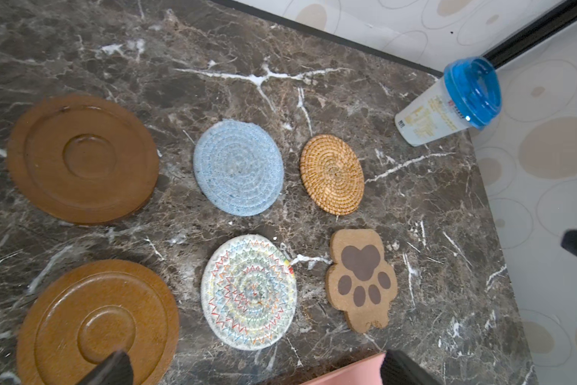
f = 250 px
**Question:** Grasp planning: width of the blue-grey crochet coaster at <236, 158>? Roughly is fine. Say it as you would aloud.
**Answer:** Four inches

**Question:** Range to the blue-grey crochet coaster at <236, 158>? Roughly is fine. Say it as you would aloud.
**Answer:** Eleven inches

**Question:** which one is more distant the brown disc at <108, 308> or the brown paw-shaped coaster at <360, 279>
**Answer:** The brown paw-shaped coaster

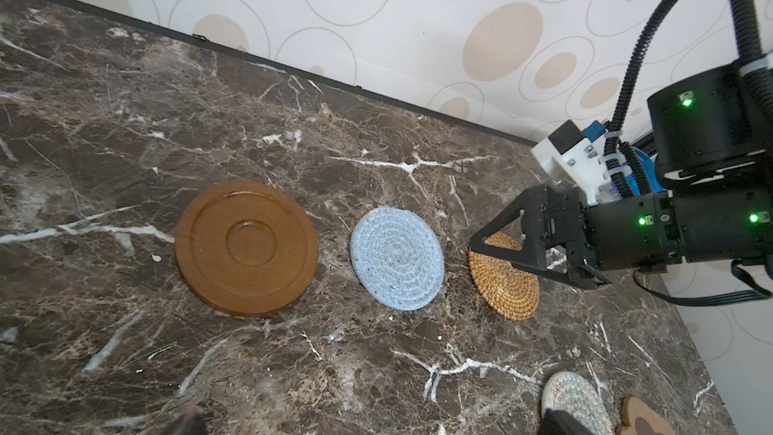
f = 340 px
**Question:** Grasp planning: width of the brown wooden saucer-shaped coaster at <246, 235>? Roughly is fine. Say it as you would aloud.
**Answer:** Four inches

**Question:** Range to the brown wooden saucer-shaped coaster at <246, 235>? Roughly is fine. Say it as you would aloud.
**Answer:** Eleven inches

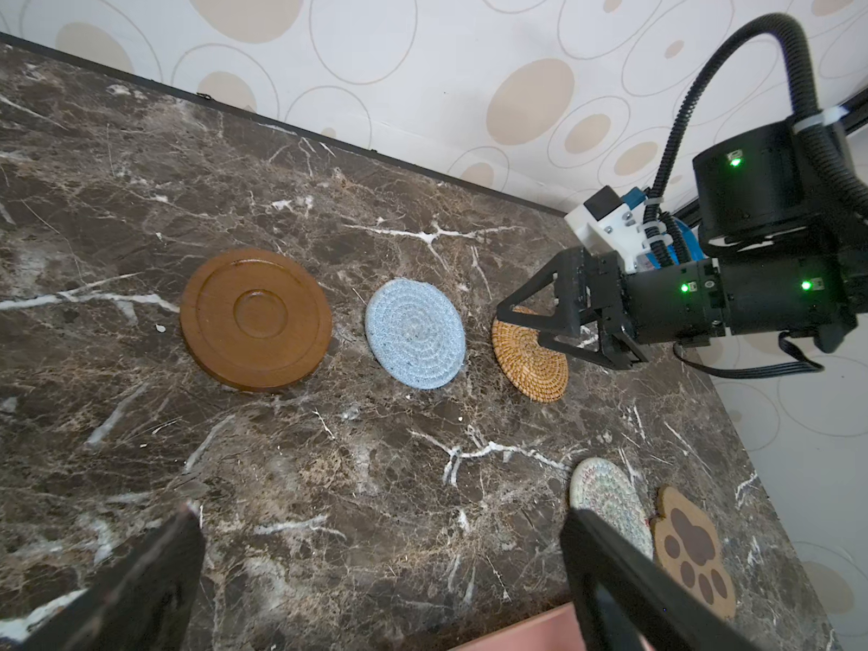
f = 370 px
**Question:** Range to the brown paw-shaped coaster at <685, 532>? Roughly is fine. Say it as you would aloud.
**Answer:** Fifteen inches

